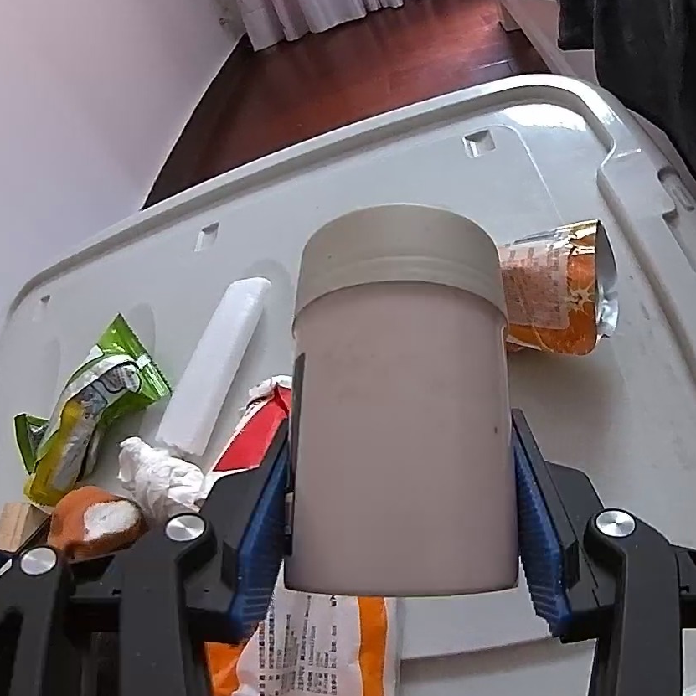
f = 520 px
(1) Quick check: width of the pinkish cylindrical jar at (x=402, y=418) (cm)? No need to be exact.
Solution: 4cm
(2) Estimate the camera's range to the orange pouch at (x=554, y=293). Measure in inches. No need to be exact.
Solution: 8in
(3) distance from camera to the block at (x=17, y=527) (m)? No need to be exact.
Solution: 0.23m
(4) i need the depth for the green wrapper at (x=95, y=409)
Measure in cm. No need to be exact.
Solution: 28cm
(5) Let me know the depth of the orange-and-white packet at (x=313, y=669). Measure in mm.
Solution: 148mm
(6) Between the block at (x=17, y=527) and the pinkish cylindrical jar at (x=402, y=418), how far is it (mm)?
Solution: 296mm
